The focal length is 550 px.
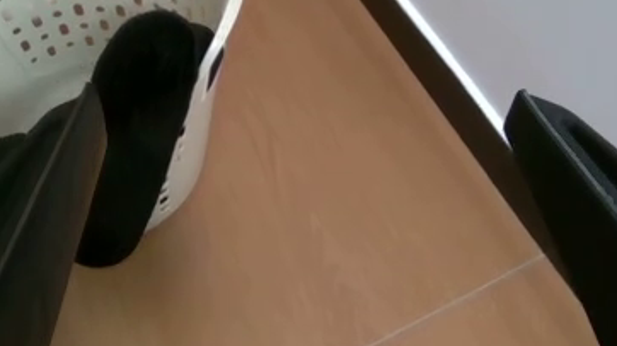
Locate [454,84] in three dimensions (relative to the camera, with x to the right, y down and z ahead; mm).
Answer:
(233, -144, 907)

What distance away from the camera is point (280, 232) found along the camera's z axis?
33.16 inches

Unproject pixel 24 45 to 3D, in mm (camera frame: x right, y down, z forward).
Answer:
(-434, -196, 813)

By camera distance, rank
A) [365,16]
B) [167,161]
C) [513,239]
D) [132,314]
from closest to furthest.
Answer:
[167,161], [132,314], [513,239], [365,16]

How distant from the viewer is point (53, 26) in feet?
2.678

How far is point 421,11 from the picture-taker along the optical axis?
91.9cm

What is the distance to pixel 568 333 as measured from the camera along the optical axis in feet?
2.689

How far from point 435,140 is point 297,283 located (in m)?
0.337

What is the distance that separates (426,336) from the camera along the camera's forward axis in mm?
800

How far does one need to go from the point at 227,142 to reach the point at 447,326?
428 millimetres

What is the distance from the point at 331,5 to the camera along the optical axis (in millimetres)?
1060

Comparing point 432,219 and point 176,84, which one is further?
point 432,219

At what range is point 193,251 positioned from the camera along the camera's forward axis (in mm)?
816

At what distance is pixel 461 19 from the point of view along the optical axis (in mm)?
839

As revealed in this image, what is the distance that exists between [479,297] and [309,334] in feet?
0.832

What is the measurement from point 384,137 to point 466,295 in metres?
0.276

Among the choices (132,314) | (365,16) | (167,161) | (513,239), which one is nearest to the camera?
(167,161)

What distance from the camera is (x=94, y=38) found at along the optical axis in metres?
0.863

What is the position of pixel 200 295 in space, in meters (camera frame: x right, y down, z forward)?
(-0.153, 0.171, 0.788)

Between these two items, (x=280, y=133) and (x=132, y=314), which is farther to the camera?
(x=280, y=133)

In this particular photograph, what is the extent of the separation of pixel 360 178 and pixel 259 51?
298 mm

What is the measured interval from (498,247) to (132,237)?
0.579 m

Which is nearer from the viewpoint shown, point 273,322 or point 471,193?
point 273,322
